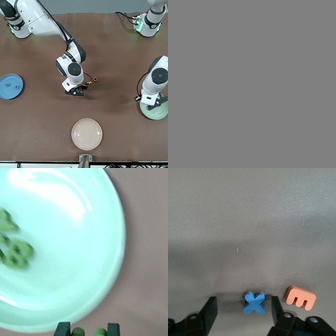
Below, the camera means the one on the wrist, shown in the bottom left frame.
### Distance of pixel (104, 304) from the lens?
Around 27.4 cm.

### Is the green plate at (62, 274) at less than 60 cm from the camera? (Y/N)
Y

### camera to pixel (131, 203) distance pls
About 26.0 cm from the camera.

